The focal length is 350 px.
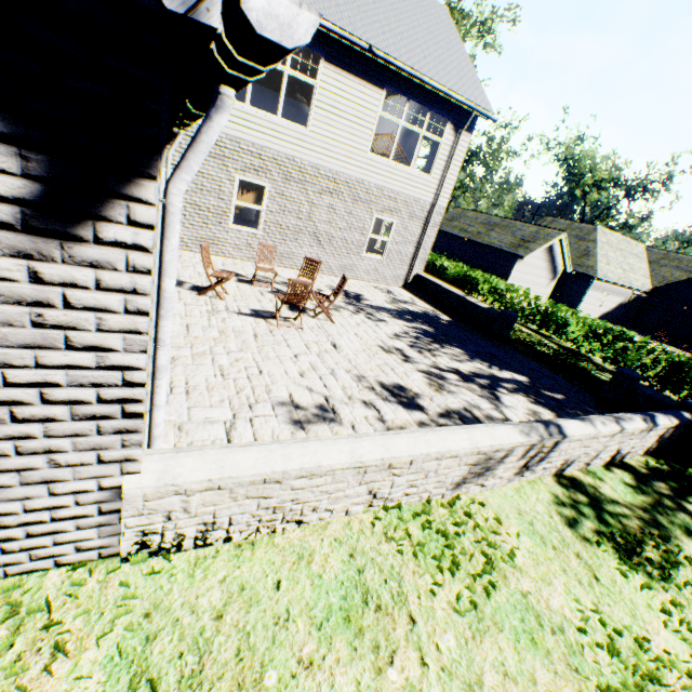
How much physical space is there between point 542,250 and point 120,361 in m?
28.3

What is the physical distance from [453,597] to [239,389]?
138 inches

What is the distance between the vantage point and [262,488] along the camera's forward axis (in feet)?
9.30

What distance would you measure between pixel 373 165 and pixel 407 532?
11.8 meters

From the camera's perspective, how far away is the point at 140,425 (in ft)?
7.20

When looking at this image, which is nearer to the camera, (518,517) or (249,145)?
(518,517)

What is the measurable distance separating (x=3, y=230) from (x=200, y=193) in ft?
33.2

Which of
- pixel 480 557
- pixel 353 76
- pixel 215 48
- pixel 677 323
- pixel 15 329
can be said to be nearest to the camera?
pixel 215 48

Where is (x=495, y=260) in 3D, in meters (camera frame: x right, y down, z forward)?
(11.14, -6.40, 25.75)

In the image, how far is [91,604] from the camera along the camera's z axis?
2.29 m

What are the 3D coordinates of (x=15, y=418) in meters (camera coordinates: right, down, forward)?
(-1.80, 0.40, 1.88)

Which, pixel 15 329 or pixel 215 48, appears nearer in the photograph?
pixel 215 48

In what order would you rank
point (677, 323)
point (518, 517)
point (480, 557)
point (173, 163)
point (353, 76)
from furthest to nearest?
point (677, 323) > point (353, 76) > point (173, 163) > point (518, 517) > point (480, 557)

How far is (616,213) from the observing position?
52.2m

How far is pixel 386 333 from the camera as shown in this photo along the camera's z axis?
8961 mm

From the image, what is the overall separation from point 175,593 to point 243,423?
2.00 m

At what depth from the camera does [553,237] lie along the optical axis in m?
24.0

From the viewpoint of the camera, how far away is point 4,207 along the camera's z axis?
148 centimetres

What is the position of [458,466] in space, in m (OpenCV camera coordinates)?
(1.30, 1.39, 3.98)

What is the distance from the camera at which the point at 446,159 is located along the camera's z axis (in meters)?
13.0

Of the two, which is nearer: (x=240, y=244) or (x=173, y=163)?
(x=173, y=163)

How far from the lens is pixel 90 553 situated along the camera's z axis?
8.20 feet

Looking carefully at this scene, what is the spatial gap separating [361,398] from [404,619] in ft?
10.5
